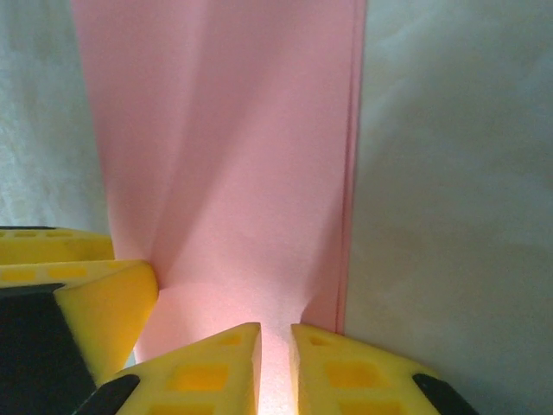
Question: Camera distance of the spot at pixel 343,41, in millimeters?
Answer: It's about 64 mm away.

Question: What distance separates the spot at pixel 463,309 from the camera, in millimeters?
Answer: Roughly 62 mm.

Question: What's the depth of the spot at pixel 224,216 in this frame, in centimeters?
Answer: It's about 10.1 cm away.

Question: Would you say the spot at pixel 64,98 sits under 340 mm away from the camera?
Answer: yes

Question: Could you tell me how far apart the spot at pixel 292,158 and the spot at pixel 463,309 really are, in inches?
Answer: It's about 1.8 in.

